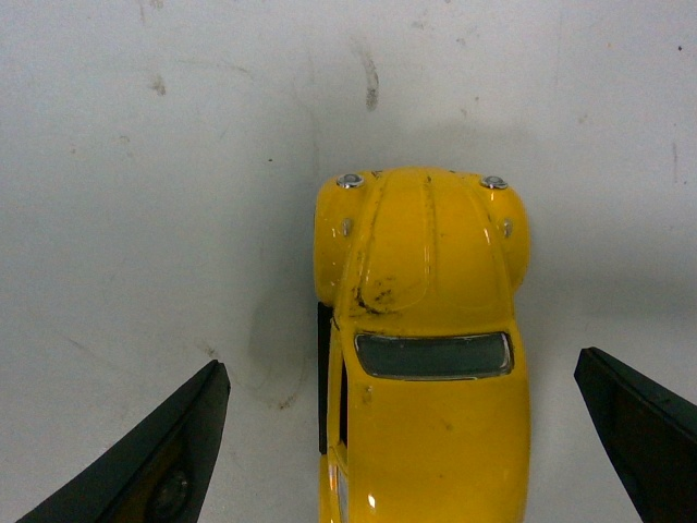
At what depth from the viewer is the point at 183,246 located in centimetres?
10.8

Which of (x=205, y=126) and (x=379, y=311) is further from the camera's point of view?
(x=205, y=126)

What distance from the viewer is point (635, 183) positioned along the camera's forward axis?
12.1 cm

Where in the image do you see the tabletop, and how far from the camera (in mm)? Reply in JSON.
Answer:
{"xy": [164, 165], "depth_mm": 107}

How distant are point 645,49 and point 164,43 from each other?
12.8cm

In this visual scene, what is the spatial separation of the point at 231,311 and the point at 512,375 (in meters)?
0.067

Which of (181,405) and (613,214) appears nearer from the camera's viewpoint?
(181,405)

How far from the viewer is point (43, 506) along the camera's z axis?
0.065m

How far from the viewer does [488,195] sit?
91mm

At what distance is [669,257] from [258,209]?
114 mm

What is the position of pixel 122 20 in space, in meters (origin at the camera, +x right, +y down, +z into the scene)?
(-0.055, -0.060, 0.104)

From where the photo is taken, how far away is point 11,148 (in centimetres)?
10.5

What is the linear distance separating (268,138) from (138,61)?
3.6cm

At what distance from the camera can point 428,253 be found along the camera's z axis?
0.084 meters

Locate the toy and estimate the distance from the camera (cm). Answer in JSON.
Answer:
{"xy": [426, 328], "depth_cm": 8.4}

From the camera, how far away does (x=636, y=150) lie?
4.75 inches

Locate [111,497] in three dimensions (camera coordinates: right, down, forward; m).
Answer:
(-0.036, 0.035, 0.065)

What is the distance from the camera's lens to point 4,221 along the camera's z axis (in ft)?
0.347
